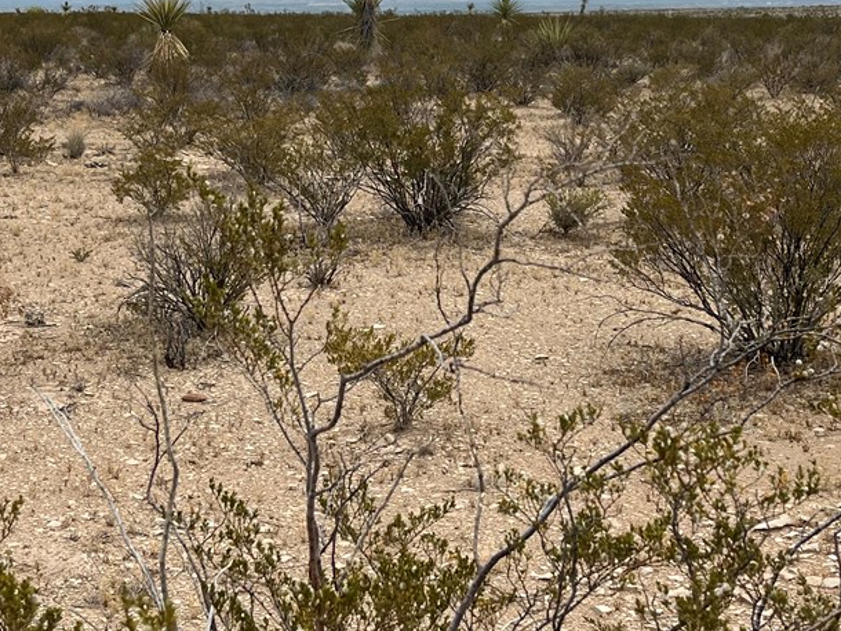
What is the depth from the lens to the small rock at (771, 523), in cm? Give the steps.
Edge pixels: (753, 529), (794, 518)
True span across the view: about 20.5 cm
Span in the image = sqrt((794 - 753)^2 + (529 - 518)^2) = 42 px
Focal length: about 1100 px
Distance from the camera = focal length * true span / span in the image = 1100 * 20.5 / 42 = 536.9 cm
